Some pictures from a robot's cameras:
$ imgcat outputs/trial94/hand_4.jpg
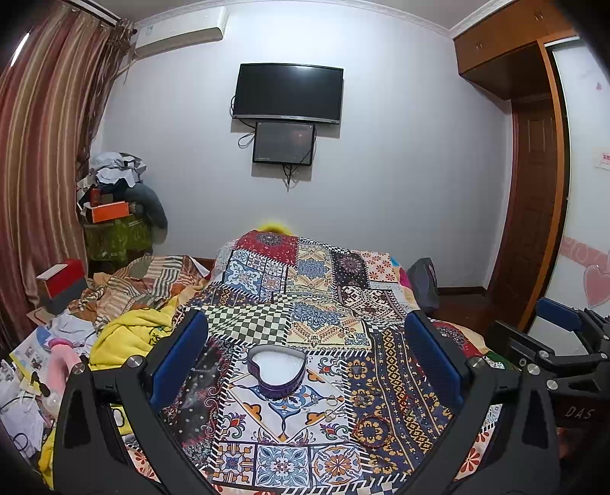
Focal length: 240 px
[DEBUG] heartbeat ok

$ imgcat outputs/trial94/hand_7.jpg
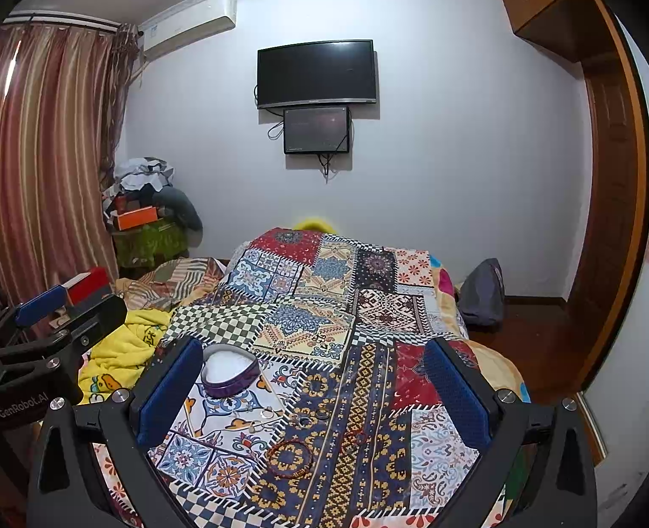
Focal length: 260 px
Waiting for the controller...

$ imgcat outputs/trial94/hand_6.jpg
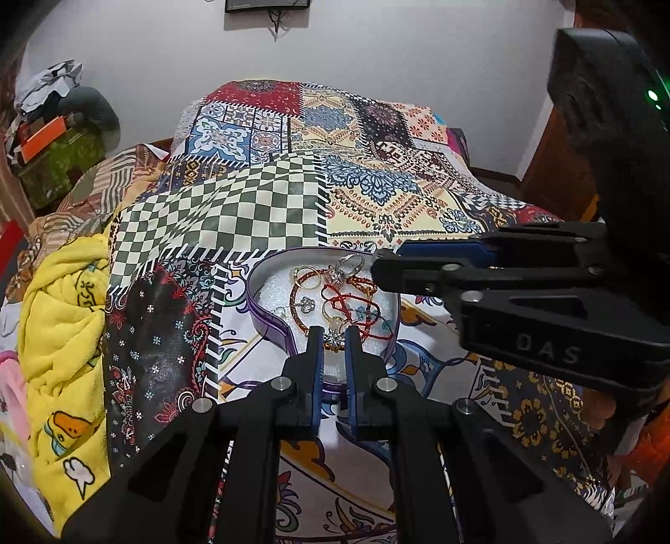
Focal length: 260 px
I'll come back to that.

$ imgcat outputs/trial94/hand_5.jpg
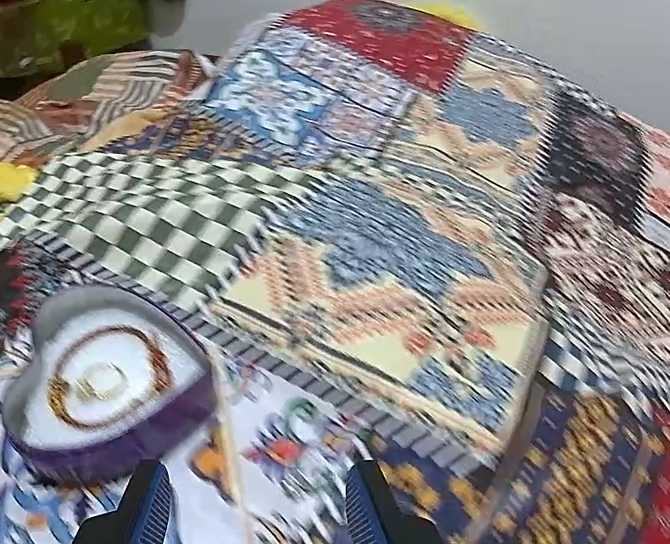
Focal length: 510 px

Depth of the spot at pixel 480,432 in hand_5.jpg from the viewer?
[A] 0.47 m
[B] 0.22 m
B

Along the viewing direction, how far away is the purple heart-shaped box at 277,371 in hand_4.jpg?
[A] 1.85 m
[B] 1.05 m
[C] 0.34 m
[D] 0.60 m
C

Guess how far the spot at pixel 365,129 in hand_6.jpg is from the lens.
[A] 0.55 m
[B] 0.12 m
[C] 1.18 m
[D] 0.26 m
A

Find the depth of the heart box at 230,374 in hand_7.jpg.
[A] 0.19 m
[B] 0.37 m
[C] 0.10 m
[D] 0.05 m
B

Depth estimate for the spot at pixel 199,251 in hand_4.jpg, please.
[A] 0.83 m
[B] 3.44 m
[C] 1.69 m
C

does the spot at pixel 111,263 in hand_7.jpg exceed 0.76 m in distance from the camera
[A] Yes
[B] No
A

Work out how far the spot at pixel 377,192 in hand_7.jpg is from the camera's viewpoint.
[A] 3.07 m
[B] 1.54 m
B

